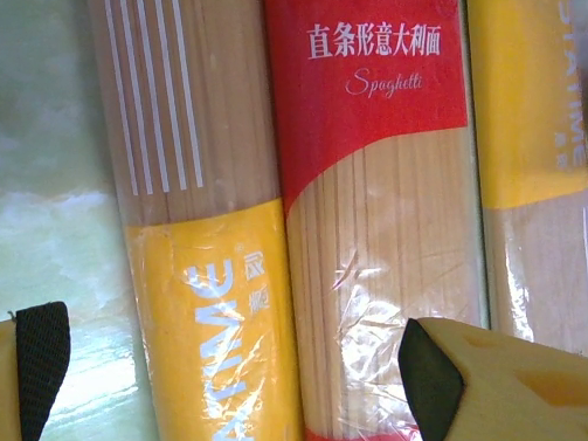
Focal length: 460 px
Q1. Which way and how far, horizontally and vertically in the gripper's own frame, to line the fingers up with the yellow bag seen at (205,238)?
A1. left by 0.010 m; down by 0.024 m

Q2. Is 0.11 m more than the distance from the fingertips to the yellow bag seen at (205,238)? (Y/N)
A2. Y

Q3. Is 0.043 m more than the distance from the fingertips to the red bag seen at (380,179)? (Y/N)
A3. N

